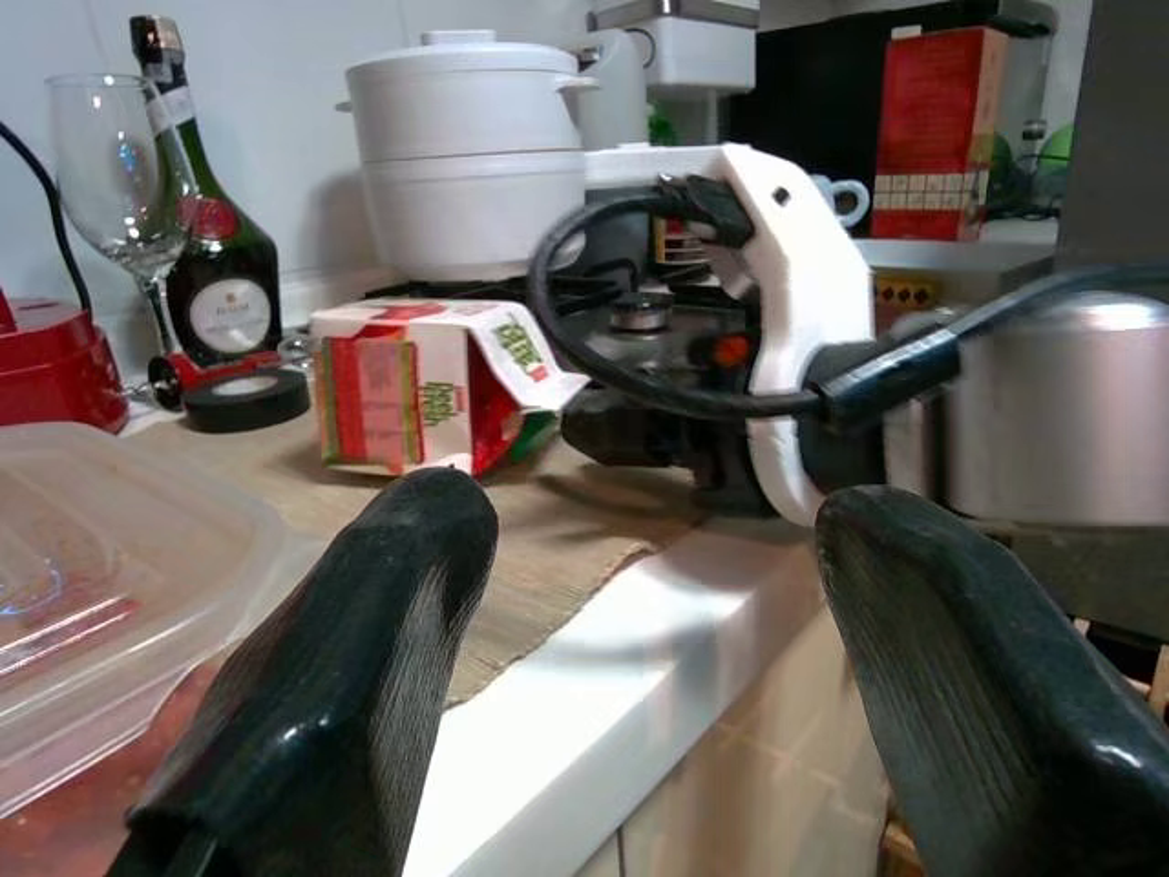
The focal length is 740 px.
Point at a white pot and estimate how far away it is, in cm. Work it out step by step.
Pixel: (464, 218)
Endpoints: (472, 155), (478, 279)
Size in pixels = √((478 − 472)² + (279 − 155)²) = 124 px
Actual size ≈ 9.3 cm
Depth = focal length × actual size ÷ size in pixels = 740 × 9.3 ÷ 124 = 55.5 cm
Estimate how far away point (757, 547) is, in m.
0.26
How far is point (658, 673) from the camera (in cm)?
21.1
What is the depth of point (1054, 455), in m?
0.18
